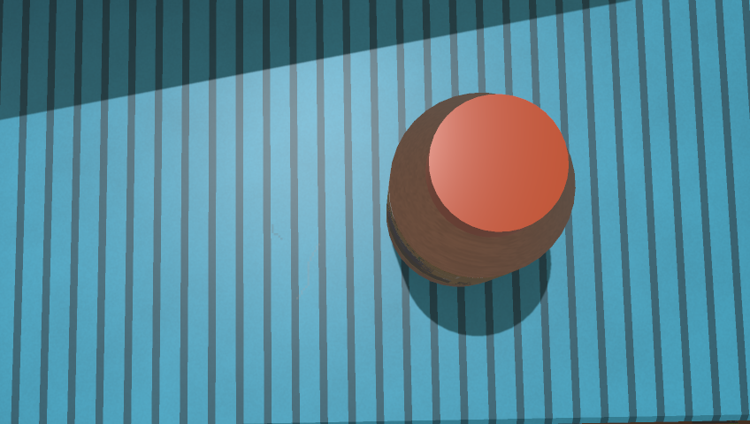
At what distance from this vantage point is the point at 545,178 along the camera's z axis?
0.649ft

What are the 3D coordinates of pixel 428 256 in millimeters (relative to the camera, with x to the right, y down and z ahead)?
(13, 11, 226)

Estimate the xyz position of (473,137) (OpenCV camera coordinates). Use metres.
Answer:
(0.021, -0.016, 0.199)

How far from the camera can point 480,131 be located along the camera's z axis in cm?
19.9

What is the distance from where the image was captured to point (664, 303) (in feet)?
0.960

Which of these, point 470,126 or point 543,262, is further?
point 543,262

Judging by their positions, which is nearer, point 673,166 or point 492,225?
point 492,225

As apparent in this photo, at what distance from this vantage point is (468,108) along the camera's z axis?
200 mm

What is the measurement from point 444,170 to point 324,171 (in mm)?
104

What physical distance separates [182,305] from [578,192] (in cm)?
13.1

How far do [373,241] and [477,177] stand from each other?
0.331 ft

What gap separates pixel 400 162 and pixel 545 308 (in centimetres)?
9.3

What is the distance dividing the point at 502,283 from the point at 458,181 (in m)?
0.102

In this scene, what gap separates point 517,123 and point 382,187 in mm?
102

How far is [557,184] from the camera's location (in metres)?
0.198

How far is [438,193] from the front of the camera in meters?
0.198

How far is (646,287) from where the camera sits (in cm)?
29.3

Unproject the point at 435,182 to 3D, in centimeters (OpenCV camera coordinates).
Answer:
(1.3, -0.6, 19.8)

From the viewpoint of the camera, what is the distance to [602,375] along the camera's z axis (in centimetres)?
29.0

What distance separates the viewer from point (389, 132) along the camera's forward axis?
29.9 cm

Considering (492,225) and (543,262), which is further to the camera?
(543,262)
